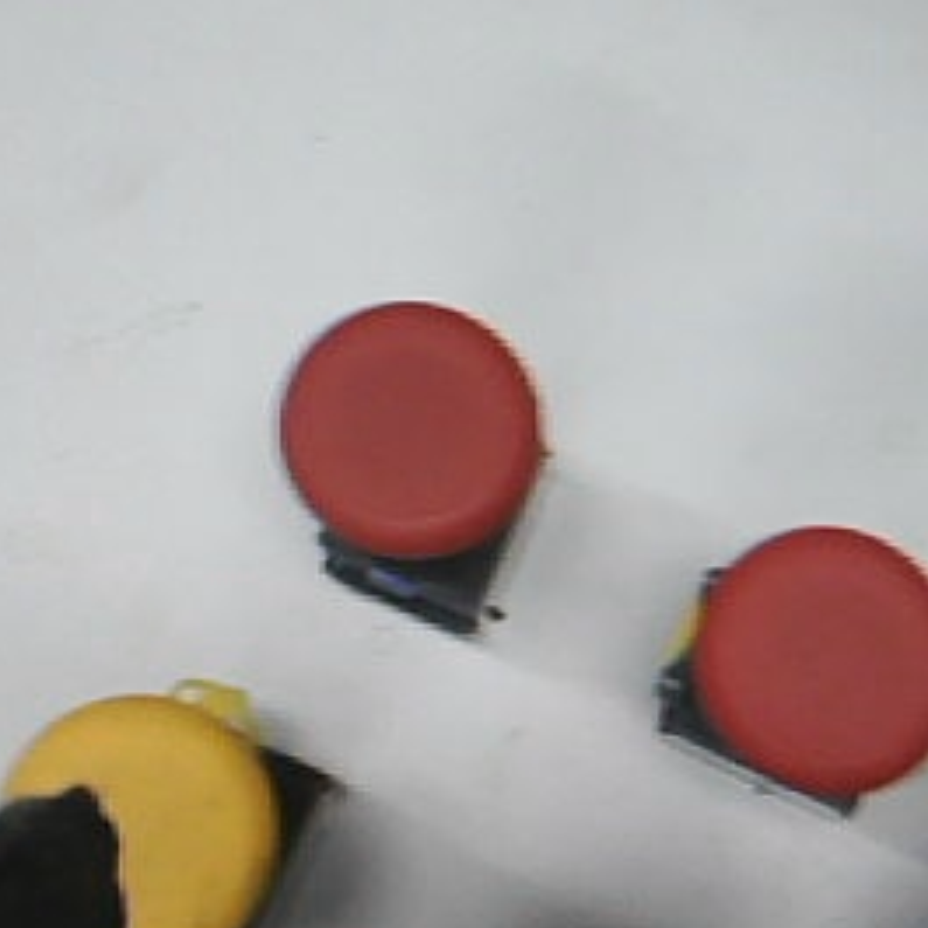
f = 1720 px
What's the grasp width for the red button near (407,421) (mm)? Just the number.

36

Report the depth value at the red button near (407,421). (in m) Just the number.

0.247

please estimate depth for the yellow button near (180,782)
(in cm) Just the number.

23.6

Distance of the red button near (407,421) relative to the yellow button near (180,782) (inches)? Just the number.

2.3

